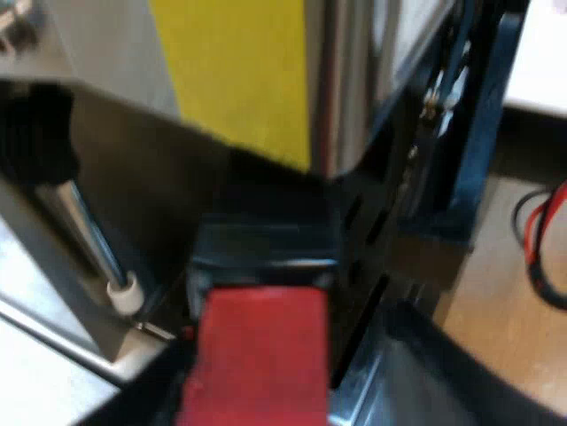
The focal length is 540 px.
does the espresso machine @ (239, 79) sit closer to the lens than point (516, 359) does Yes.
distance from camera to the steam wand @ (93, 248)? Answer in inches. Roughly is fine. About 8 inches.
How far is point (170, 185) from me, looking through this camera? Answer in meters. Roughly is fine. Its depth is about 0.23 meters.
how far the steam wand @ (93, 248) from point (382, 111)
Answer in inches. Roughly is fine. roughly 6 inches
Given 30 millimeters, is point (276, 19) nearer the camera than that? No.
